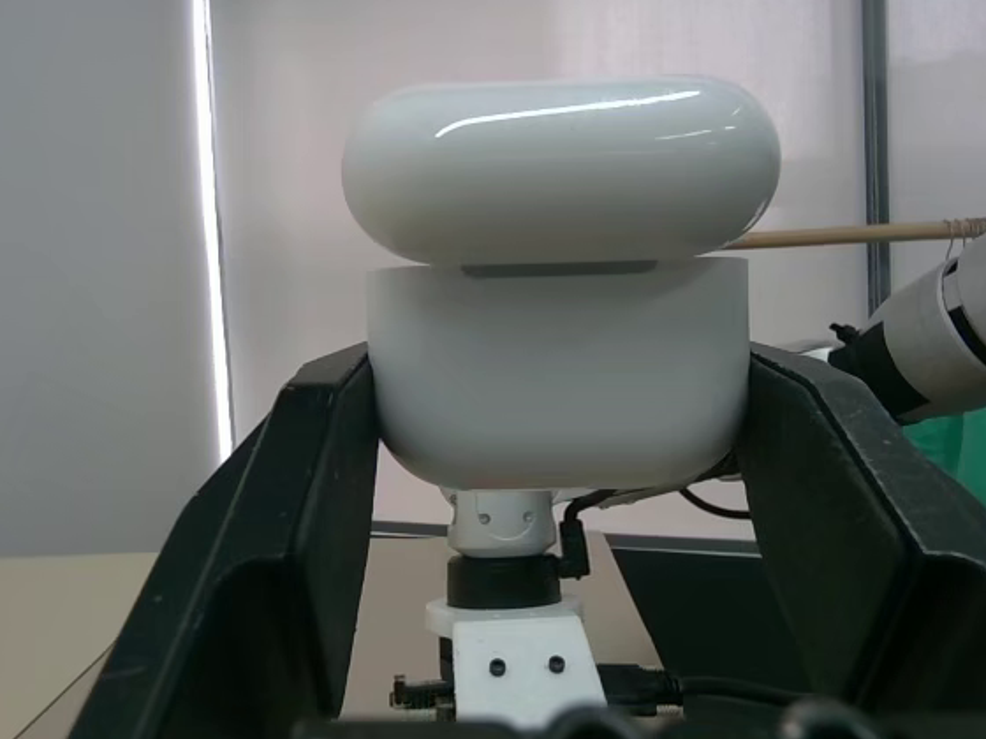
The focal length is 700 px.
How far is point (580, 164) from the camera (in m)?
0.072
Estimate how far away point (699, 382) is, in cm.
8.6
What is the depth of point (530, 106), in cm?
7.3
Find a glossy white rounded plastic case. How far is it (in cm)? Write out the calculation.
Pixel: (652, 168)
Endpoints: (344, 178), (778, 165)
Apparent span = √((778 − 344)² + (178 − 165)²) = 434 px
Real span ≈ 4.8 cm
Depth = focal length × real span / apparent span = 700 × 4.8 / 434 = 7.7 cm
